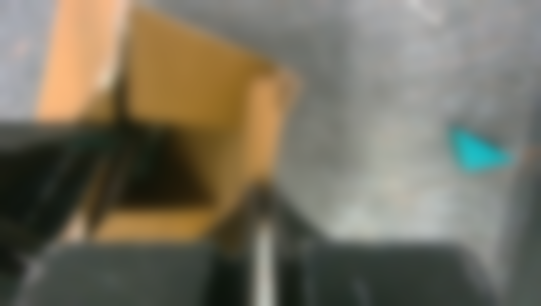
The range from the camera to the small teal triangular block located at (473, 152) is 0.241 metres.
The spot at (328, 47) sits 0.284 metres from the camera.
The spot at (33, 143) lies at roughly 0.142 metres from the camera.
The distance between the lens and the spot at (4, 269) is 0.133 metres.
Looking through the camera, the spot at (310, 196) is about 0.309 metres away.
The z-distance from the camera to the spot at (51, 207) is 0.157 metres.
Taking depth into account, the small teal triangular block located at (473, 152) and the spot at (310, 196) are 0.148 metres apart.
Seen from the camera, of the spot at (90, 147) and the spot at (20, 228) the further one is the spot at (90, 147).
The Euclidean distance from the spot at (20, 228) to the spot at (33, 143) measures 0.040 metres.
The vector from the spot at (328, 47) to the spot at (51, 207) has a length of 0.249 metres.
